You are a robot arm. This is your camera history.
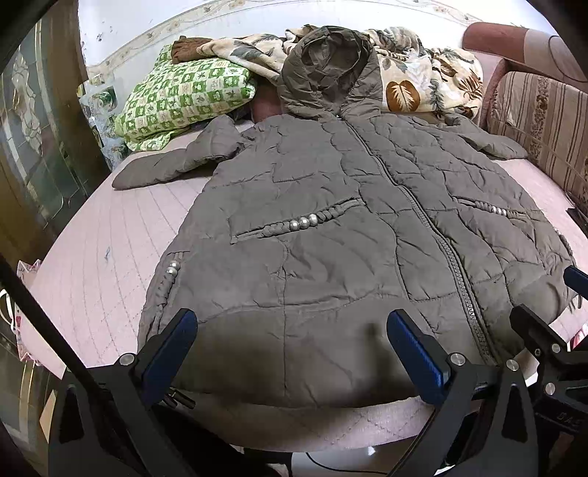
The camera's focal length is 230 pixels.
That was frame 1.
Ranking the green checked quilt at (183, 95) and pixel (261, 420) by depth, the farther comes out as the green checked quilt at (183, 95).
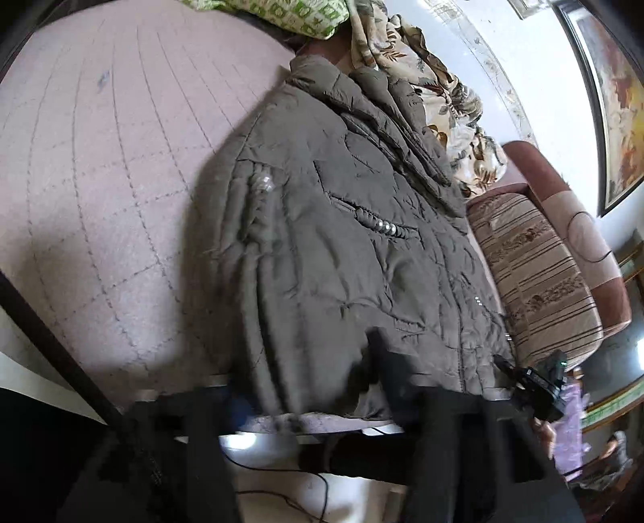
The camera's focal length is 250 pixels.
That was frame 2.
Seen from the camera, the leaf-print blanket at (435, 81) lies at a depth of 21.9 inches.
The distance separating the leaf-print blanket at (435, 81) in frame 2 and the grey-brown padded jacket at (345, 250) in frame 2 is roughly 31.4 inches.
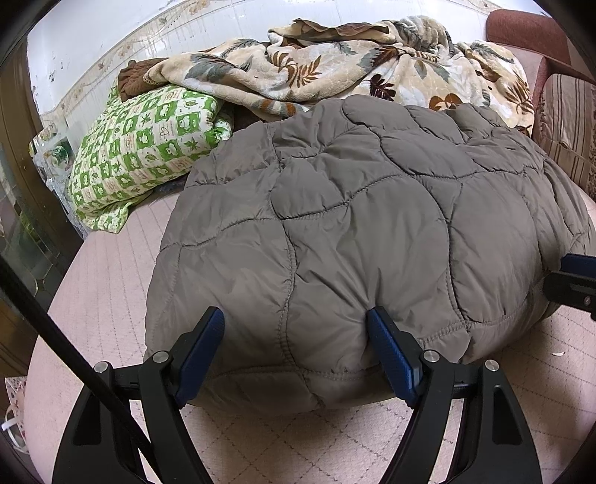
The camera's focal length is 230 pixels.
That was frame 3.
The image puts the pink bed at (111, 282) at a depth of 11.7 inches.
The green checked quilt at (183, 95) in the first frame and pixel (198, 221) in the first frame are 20.8 inches apart.
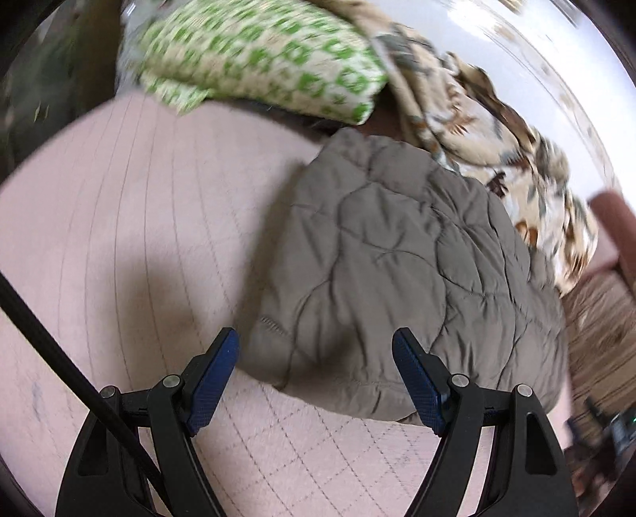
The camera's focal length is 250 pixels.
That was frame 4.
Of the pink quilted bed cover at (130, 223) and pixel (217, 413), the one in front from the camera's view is pixel (217, 413).
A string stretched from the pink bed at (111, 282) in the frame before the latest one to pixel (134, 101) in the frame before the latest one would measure 15.5 inches.
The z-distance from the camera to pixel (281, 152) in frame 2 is 6.4 inches.
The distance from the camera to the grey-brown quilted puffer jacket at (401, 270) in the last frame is 6.9 inches.
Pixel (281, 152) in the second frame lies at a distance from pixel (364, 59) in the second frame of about 21.8 inches.
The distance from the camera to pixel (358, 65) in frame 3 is 12.6 inches.
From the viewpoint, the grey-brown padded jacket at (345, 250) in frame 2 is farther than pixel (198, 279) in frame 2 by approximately 1.1 inches.
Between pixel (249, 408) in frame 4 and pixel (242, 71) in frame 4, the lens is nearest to pixel (249, 408) in frame 4.
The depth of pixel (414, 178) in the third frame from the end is 15.0 inches.
